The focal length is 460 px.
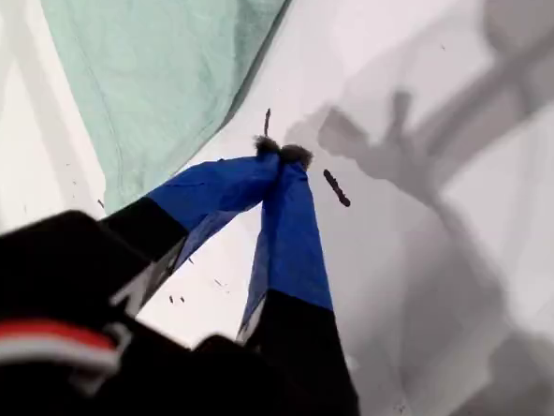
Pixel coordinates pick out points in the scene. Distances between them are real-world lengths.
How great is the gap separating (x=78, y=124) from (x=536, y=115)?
0.252m

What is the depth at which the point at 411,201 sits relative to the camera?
164 millimetres

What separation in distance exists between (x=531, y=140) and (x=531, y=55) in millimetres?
24

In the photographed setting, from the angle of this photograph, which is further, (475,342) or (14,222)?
(14,222)

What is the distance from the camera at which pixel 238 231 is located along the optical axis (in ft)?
0.721

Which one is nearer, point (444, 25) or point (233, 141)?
point (444, 25)

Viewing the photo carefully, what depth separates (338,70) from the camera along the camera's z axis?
0.566ft

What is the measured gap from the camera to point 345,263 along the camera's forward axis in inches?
7.31

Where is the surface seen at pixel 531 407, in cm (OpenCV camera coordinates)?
(8.2, 6.4, 15.1)

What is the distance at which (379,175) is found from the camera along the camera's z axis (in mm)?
170

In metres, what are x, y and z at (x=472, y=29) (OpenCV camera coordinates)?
(0.060, -0.055, 0.142)

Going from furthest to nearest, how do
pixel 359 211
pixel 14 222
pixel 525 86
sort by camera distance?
pixel 14 222 → pixel 359 211 → pixel 525 86

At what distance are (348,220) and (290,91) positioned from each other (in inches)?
2.27

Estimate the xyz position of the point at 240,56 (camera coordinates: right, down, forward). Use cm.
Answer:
(-1.6, -6.4, 19.3)

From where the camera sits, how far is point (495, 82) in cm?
14.1

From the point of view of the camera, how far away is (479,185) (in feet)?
0.489

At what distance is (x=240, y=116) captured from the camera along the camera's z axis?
0.675 feet

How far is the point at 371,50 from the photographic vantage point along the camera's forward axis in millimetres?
163

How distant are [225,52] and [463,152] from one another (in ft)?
0.349

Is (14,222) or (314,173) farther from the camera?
(14,222)

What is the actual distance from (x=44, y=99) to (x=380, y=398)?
0.273m

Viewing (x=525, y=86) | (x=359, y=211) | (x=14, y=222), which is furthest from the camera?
(x=14, y=222)

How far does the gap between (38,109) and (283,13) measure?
0.210 metres
